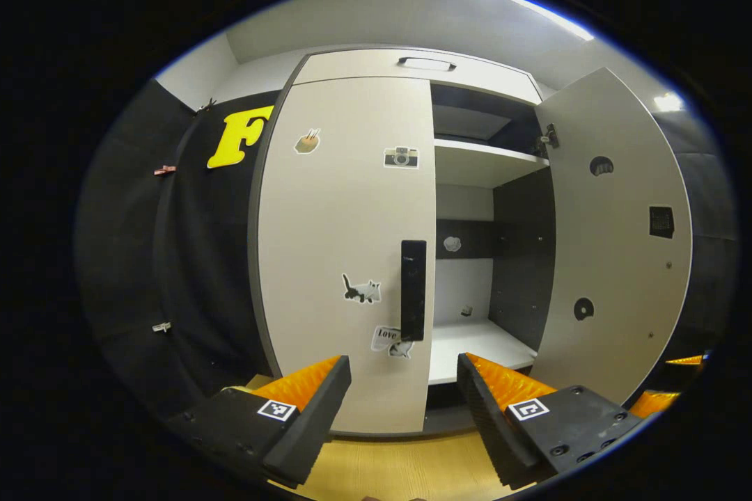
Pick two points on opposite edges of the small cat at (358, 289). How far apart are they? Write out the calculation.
Real size ≈ 4.7 cm
Edges: (345, 286), (379, 294)
Apparent size = √((379 − 345)² + (294 − 286)²) = 35 px
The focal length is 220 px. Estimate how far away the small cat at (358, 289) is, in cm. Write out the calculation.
Depth = focal length × real size ÷ apparent size = 220 × 4.7 ÷ 35 = 29.5 cm
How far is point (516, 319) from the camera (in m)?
0.486
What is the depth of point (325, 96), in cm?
26.5
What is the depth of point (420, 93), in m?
0.279
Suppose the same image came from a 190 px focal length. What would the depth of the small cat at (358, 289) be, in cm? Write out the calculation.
Depth = focal length × real size ÷ apparent size = 190 × 4.7 ÷ 35 = 25.5 cm
